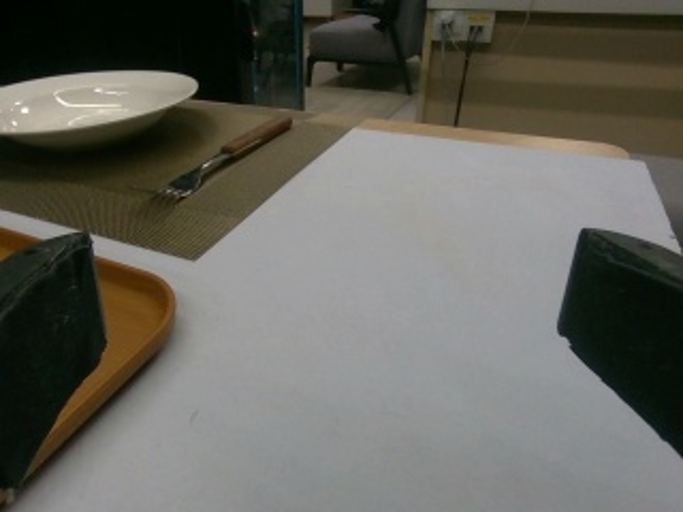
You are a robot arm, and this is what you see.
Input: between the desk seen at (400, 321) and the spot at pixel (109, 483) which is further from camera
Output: The desk seen at (400, 321), I'd say.
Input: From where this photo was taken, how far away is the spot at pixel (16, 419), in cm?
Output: It's roughly 6.1 cm from the lens.
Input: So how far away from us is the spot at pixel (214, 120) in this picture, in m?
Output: Somewhere near 0.467 m.
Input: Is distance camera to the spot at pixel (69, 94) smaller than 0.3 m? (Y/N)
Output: N
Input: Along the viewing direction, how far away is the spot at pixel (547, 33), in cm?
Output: It's roughly 133.3 cm from the lens.
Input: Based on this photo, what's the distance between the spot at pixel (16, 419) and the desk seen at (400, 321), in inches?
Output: Best guess: 6.5 in.
